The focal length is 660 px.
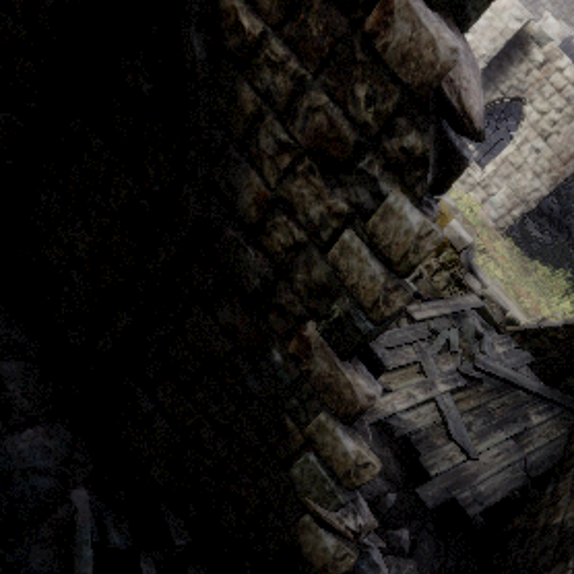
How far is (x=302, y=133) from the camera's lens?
4.73 meters

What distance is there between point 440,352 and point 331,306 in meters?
7.65

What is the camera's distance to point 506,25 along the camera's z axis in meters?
23.6

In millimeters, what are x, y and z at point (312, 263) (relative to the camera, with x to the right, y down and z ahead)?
(214, -162, 4987)

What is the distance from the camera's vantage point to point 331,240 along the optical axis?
191 inches

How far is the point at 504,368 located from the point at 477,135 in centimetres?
873

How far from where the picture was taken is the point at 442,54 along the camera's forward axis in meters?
4.06

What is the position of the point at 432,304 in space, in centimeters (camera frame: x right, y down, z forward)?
(295, 38, 1301)

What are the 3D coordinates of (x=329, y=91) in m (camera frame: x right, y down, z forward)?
(0.31, -1.29, 4.55)

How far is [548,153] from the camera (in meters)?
23.9

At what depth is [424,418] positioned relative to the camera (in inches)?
416

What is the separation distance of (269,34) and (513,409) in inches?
355

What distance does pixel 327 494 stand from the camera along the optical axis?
17.9 ft

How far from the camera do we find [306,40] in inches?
180

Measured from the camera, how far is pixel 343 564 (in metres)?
5.50
